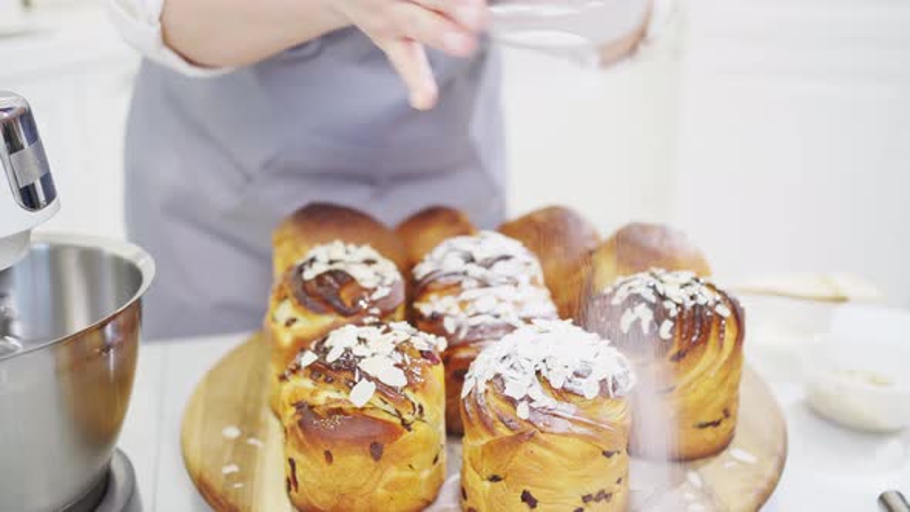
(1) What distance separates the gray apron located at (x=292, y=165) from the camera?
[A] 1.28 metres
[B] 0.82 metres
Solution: [A]
